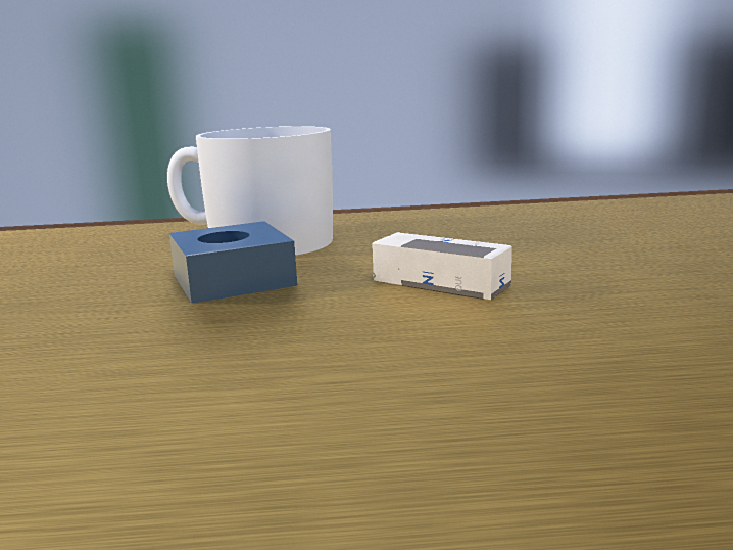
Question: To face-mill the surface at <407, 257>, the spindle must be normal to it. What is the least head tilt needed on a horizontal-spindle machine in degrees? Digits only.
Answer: 0

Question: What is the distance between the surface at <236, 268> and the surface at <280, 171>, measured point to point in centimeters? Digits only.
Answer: 9

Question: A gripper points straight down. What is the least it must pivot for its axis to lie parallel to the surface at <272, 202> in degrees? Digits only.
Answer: 2

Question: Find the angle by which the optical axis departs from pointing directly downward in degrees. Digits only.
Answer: 73

